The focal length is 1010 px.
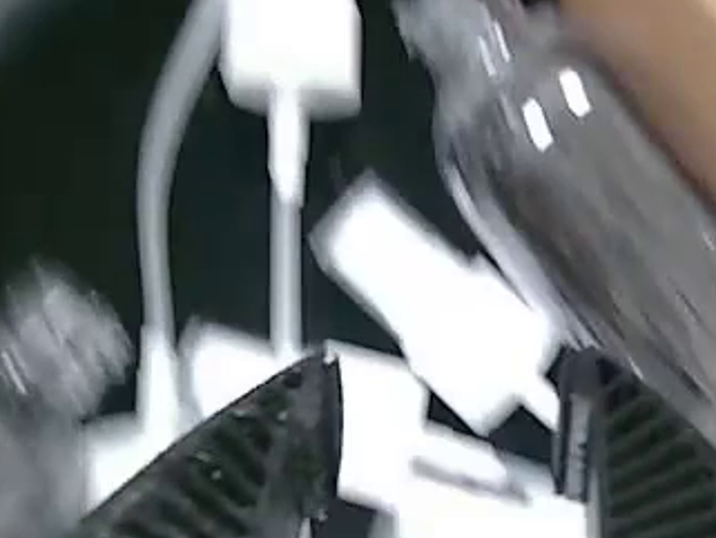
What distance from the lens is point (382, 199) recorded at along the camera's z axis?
0.622 feet

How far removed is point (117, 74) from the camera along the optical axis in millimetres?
190

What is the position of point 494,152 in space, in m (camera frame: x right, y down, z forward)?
(0.025, -0.021, 0.183)

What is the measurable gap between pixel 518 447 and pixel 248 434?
8.4cm

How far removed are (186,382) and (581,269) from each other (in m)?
0.076

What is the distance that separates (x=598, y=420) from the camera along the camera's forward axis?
0.372 ft

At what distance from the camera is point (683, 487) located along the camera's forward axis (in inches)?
4.02

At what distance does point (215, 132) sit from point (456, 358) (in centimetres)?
6.2

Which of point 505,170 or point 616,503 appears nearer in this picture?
point 616,503

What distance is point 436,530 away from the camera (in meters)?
0.190

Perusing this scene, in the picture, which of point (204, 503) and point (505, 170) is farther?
point (505, 170)

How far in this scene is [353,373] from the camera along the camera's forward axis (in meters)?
0.190

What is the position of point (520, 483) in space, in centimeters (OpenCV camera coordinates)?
(3.1, 4.0, 18.9)

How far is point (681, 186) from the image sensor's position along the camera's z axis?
0.582 ft

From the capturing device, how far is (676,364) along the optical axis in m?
0.178

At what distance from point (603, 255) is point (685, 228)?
0.015 m

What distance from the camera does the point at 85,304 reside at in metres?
0.191

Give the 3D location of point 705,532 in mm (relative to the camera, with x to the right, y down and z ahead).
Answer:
(33, 25, 96)

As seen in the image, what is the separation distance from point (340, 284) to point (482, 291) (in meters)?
0.027

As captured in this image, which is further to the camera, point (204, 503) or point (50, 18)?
point (50, 18)
